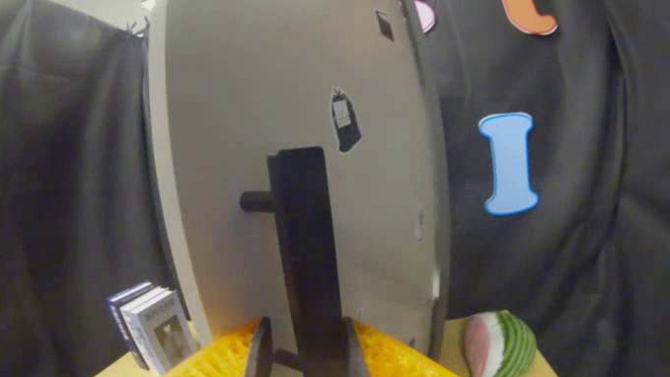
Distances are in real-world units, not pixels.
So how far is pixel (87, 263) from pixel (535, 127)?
1388 mm
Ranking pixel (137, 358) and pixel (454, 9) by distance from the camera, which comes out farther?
Pixel (454, 9)
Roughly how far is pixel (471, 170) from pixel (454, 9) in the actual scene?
554 mm
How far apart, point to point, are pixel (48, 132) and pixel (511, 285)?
1506 mm
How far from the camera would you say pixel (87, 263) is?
743 mm
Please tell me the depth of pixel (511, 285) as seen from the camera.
873 mm
